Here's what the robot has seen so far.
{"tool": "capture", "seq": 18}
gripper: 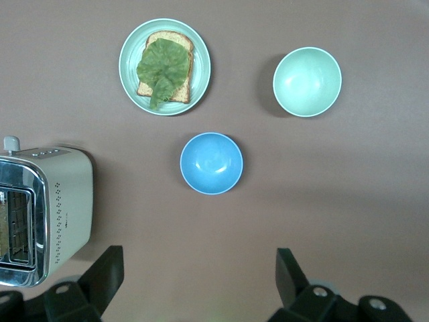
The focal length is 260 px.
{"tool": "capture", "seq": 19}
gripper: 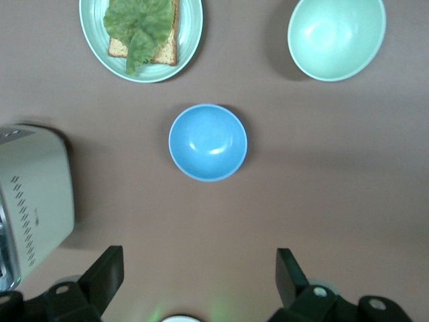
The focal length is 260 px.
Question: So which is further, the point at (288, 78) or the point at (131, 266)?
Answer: The point at (131, 266)

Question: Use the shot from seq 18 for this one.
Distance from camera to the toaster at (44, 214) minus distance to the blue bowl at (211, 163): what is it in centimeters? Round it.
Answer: -14 cm

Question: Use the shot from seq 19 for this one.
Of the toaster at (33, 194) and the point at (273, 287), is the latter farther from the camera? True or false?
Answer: True

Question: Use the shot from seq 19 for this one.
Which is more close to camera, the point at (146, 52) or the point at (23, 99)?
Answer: The point at (146, 52)

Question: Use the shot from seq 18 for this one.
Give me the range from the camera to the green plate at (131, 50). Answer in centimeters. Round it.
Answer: 56 cm

